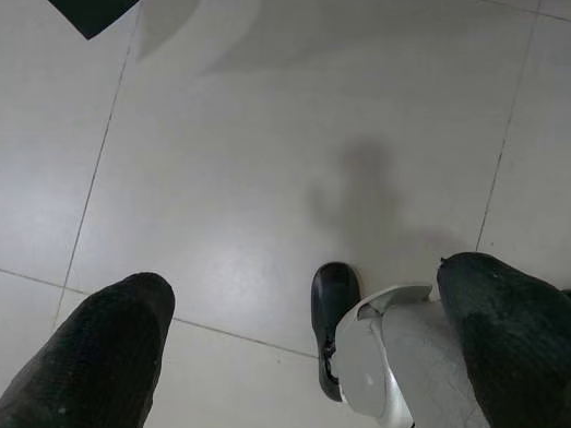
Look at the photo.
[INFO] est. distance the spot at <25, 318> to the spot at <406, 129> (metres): 0.612
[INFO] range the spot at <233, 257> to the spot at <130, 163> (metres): 0.204
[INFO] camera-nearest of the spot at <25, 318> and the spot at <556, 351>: spot at <556, 351>
